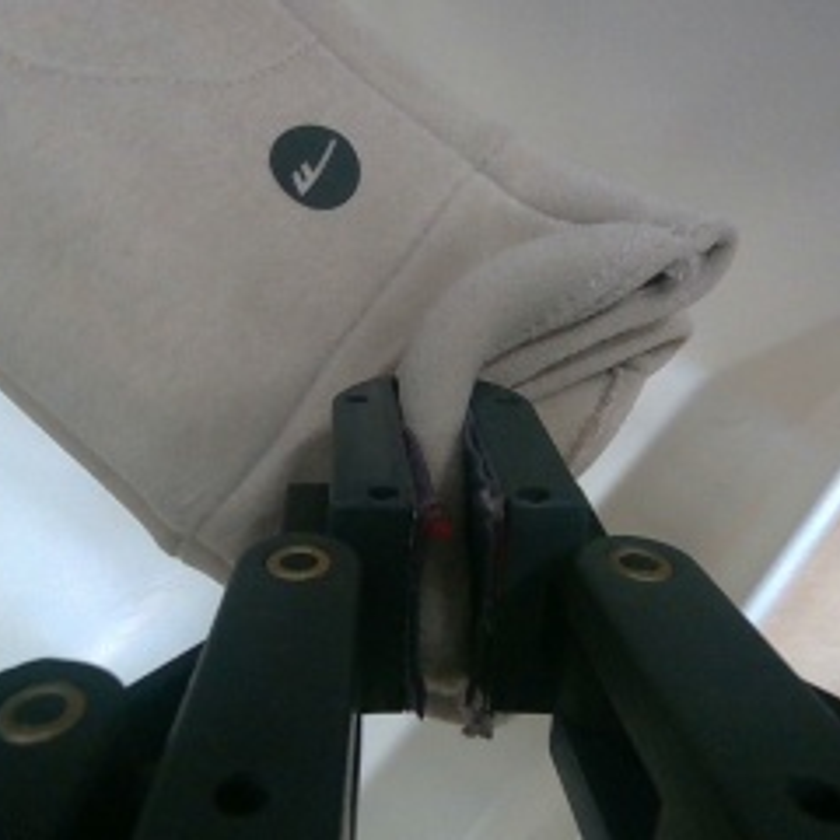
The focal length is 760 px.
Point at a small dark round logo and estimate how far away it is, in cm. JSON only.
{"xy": [313, 159], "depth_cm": 14.2}
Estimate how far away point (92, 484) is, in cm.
21.4
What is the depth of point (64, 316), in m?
0.125
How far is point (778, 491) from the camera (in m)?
0.195
